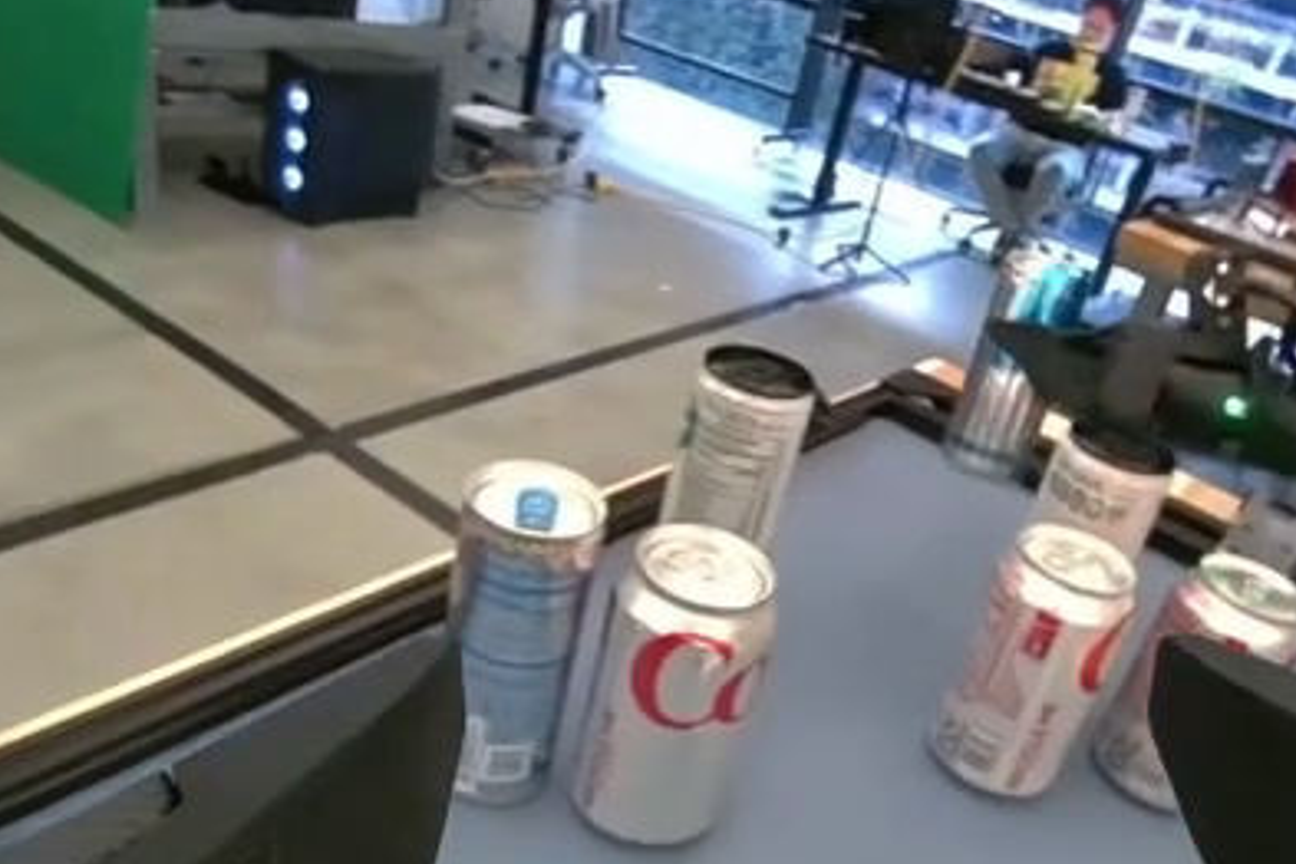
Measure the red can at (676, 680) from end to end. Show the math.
True size: about 13.2 cm
Opposite edges: (636, 842), (714, 529)
Size in the image = sqrt((714 - 636)^2 + (842 - 529)^2) = 323 px
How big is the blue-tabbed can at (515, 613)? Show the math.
True size: about 14.0 cm
Opposite edges: (482, 798), (543, 464)
Size in the image = sqrt((543 - 482)^2 + (798 - 464)^2) = 340 px
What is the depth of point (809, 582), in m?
0.66
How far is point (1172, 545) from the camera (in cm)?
78.0
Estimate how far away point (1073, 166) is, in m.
3.38
